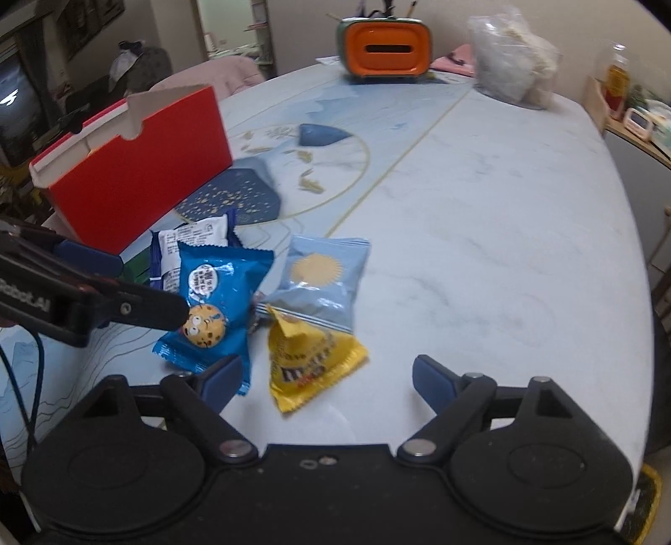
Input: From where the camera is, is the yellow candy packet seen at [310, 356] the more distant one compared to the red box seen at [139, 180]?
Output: No
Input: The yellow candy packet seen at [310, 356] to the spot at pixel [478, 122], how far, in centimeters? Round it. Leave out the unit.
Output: 45
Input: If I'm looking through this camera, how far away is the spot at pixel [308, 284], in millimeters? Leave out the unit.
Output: 196
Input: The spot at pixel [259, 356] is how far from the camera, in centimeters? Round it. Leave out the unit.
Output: 19
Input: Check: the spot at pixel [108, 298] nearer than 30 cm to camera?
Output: Yes
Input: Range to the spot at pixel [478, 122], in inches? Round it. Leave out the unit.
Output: 16
